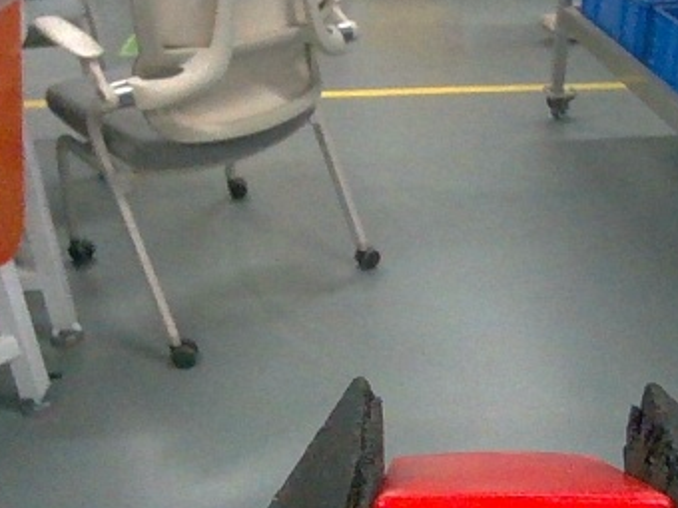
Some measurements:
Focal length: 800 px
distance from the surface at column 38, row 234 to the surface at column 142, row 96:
0.4 m
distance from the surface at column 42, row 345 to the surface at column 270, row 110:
0.7 m
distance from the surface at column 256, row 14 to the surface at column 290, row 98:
0.2 m
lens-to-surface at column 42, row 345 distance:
1.7 m
